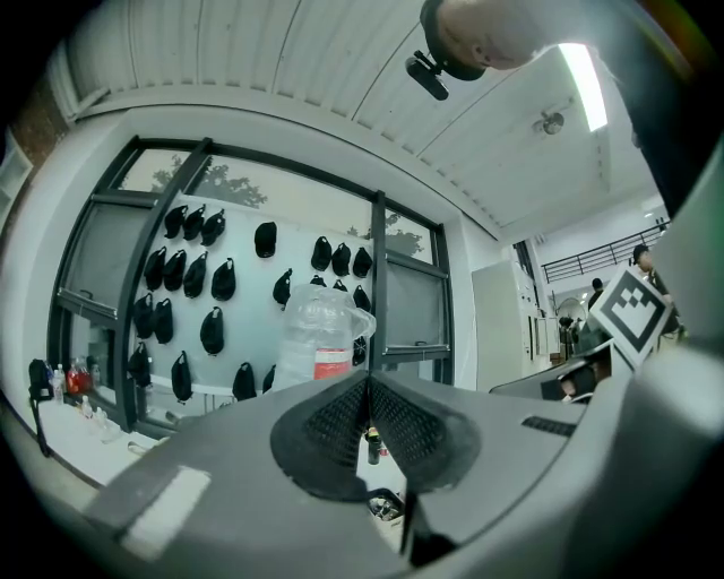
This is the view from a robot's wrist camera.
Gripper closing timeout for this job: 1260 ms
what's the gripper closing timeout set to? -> The gripper closing timeout is 1260 ms.
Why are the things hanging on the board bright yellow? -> They aren't, they're black.
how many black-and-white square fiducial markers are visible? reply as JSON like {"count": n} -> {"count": 1}
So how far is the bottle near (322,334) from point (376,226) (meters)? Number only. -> 1.20
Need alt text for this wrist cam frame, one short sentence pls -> Fisheye view from a gripper in a white room, with a large clear plastic jug ahead and black bags or caps hanging on a board by the window.
